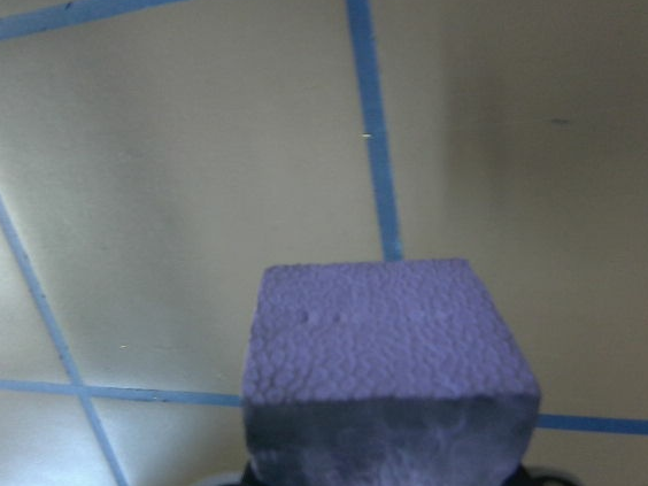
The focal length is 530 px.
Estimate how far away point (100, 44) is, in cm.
25.4
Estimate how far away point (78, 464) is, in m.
0.423
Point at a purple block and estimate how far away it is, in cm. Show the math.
Location: (393, 396)
Edges: (244, 388), (538, 388)
Apparent span = 538 - 244 = 294 px
Actual span ~ 5.7 cm
Distance from the camera = focal length * actual span / apparent span = 530 * 5.7 / 294 = 10.3 cm
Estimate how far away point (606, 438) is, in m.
0.280
